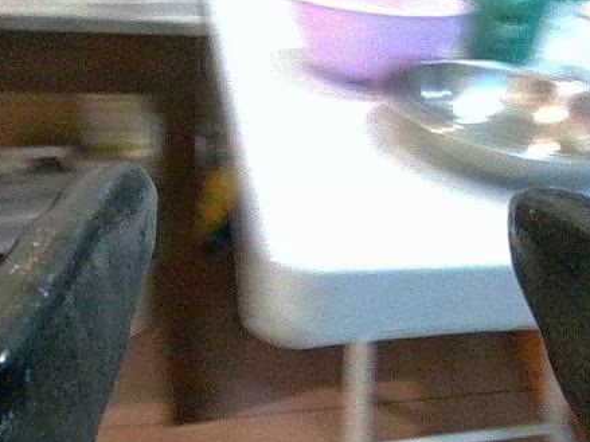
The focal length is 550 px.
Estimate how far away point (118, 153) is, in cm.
116.1
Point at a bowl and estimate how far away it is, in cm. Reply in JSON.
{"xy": [364, 28], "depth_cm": 39.1}
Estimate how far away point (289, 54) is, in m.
0.500
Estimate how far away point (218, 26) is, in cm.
58.0
